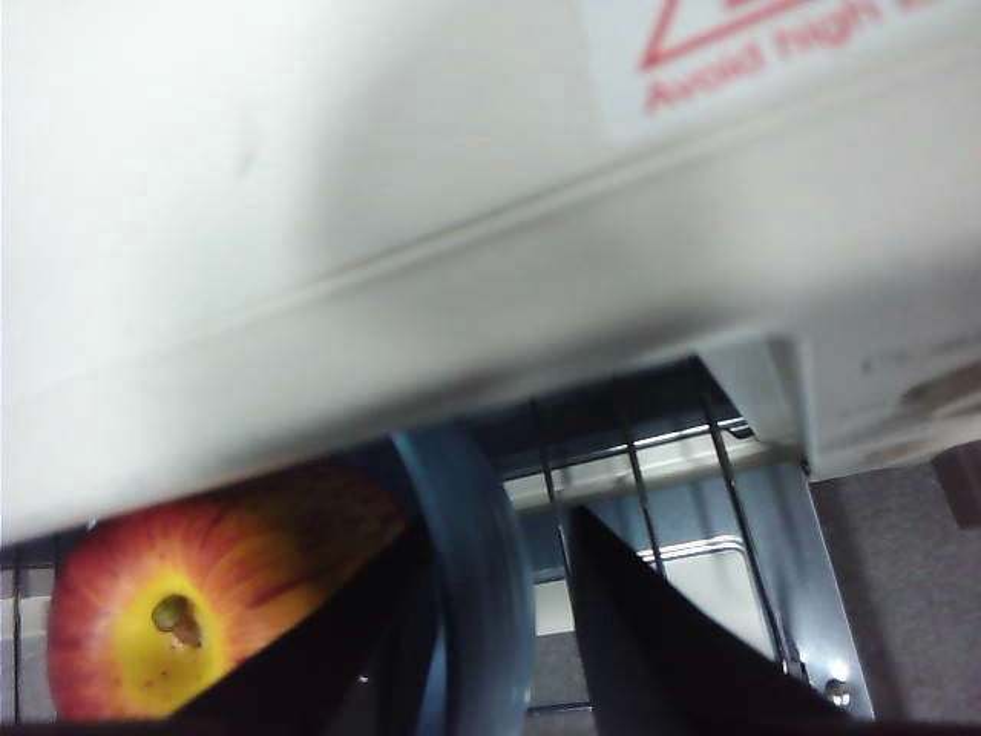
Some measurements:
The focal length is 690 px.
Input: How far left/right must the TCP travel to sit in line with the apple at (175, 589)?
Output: 58mm to the left
